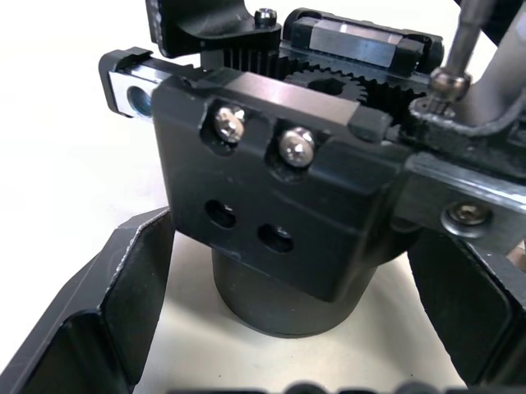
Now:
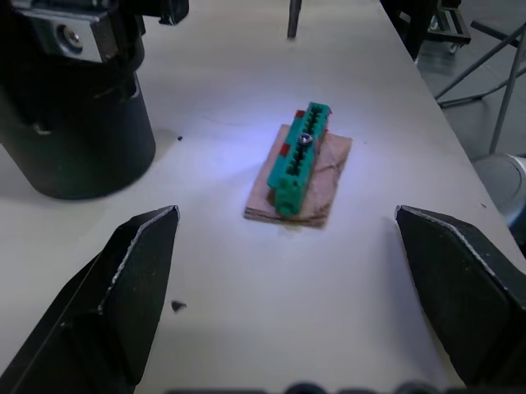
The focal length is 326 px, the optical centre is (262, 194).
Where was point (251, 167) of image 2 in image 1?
hidden
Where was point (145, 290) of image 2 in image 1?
on the gripper
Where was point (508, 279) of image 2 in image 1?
on the gripper
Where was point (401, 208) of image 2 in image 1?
out of view
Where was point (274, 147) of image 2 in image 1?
hidden
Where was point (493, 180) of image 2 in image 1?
out of view
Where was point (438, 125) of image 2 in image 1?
out of view
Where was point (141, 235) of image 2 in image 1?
on the gripper
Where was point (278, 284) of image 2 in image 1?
out of view
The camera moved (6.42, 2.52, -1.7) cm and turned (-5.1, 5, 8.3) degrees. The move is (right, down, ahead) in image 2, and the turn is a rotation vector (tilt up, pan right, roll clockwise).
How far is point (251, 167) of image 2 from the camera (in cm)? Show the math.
In image 1: hidden, so can't triangulate
Depth ≈ 12.6 cm
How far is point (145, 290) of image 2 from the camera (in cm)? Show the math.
In image 1: it moves with the camera, so can't triangulate
Depth ≈ 7.6 cm
